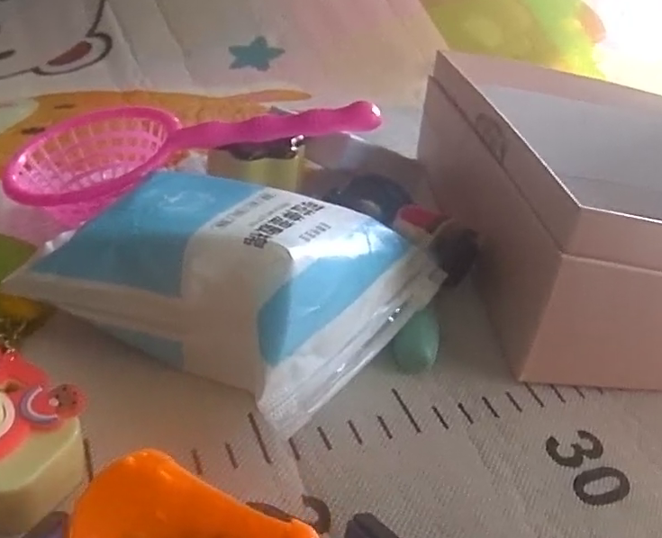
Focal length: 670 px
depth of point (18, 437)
0.153 metres
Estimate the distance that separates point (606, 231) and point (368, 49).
0.379 metres
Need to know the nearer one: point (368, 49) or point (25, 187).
point (25, 187)
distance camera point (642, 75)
0.520 metres
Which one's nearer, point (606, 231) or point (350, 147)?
point (606, 231)
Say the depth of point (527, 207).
0.233 metres
